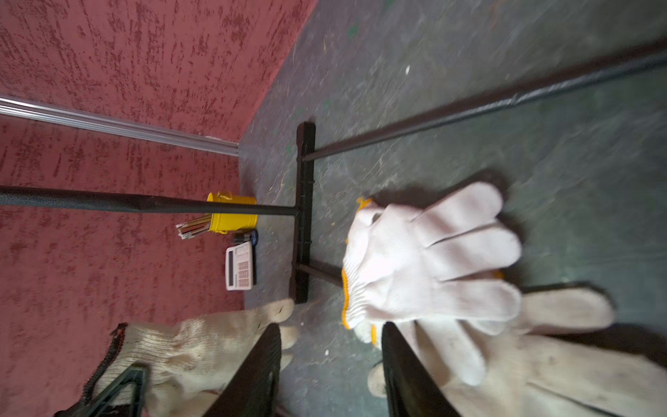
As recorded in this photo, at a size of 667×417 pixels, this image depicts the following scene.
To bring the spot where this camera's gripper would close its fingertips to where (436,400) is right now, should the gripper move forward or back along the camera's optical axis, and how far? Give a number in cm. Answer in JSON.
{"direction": "back", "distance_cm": 3.6}

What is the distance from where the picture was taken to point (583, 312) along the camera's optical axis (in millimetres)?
155

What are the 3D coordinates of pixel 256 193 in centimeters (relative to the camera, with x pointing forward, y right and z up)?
(67.6, -21.2, 2.9)

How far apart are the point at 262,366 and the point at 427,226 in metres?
0.178

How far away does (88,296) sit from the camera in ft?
1.844

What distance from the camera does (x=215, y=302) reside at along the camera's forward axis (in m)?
0.715

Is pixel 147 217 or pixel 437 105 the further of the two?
pixel 147 217

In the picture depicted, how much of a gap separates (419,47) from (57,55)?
73.4cm

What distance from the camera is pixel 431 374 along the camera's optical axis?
186 millimetres

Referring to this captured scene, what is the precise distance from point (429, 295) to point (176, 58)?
0.692 m

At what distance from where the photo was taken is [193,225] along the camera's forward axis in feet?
1.900

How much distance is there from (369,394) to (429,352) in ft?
0.546

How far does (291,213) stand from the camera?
0.419m

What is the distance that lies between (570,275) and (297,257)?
34.9 centimetres

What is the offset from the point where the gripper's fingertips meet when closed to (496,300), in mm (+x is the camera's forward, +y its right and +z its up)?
(75, 122, -15)

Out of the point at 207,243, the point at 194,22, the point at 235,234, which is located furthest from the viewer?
the point at 207,243

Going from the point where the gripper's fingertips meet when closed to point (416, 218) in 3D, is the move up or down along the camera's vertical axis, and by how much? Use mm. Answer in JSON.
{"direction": "up", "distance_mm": 38}

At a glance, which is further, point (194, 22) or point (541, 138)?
point (194, 22)

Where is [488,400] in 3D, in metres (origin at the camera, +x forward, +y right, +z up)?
(0.166, 0.113, -0.131)

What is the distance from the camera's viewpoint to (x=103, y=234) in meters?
0.612

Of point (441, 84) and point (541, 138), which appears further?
point (441, 84)

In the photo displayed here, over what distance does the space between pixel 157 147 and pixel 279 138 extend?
473 millimetres

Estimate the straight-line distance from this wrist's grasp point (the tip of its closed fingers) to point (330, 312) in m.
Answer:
0.302

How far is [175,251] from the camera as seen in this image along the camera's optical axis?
695mm

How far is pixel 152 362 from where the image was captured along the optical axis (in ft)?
0.742

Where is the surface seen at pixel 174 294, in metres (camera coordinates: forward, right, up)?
(0.663, -0.439, -0.239)

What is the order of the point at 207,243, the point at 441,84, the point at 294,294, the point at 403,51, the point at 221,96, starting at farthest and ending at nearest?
the point at 207,243, the point at 221,96, the point at 294,294, the point at 403,51, the point at 441,84
